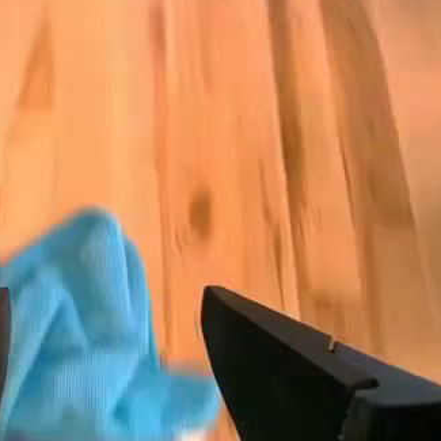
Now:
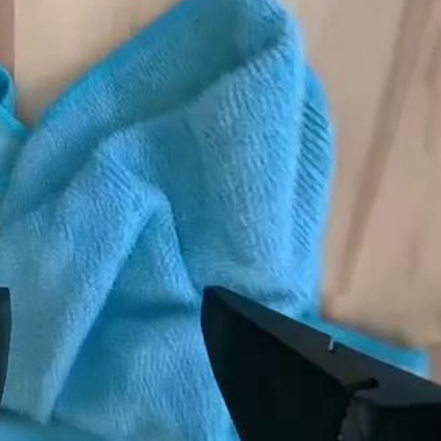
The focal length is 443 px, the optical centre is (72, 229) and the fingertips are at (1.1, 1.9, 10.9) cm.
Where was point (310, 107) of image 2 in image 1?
[129, 256]
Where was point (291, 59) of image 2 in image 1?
[115, 233]
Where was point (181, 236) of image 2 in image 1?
[78, 311]
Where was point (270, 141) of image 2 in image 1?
[113, 267]
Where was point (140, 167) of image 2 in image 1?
[55, 280]
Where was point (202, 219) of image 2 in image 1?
[89, 302]
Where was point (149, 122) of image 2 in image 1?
[60, 262]
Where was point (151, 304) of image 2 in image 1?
[65, 348]
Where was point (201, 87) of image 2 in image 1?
[82, 247]
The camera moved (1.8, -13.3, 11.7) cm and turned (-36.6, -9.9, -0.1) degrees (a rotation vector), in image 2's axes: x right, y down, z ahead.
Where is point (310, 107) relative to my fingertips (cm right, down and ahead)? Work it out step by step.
In image 1: (129, 256)
Lens distortion: small
With the camera's turn undone = (129, 256) rotated by (36.6, 9.9, 0.1) degrees = (232, -67)
Shift in y = -67 - 107 = -174 px
Pixels from centre = -67 - 229 = -296 px
Depth = (focal length * move down - pixels from centre * move ahead) / shift = (443 * (-13.3) - (-296) * 11.7) / (-174) = (-5891.9 - (-3463.2)) / (-174) = -2428.7 / (-174) = 14.0 cm
Right of the camera = (x - centre x) * depth / focal length = (310 - 72) * 14.0 / 443 = 7.5 cm
Down from the camera = (y - centre y) * depth / focal length = (107 - 229) * 14.0 / 443 = -3.9 cm
Offset = (right, down, depth) - fingertips = (7.5, -3.9, 14.0) - (1.1, 1.9, 10.9) = (6.4, -5.8, 3.1) cm
Between the fingers? no
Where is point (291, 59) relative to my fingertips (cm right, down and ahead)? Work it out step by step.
In image 1: (115, 233)
Lens distortion: small
With the camera's turn undone = (115, 233) rotated by (36.6, 9.9, 0.1) degrees = (218, -101)
Shift in y = -101 - 59 = -160 px
Pixels from centre = -101 - 229 = -330 px
Depth = (focal length * move down - pixels from centre * move ahead) / shift = (443 * (-13.3) - (-330) * 11.7) / (-160) = (-5891.9 - (-3861)) / (-160) = -2030.9 / (-160) = 12.7 cm
Right of the camera = (x - centre x) * depth / focal length = (291 - 72) * 12.7 / 443 = 6.3 cm
Down from the camera = (y - centre y) * depth / focal length = (59 - 229) * 12.7 / 443 = -4.9 cm
Offset = (right, down, depth) - fingertips = (6.3, -4.9, 12.7) - (1.1, 1.9, 10.9) = (5.2, -6.8, 1.8) cm
Between the fingers? no
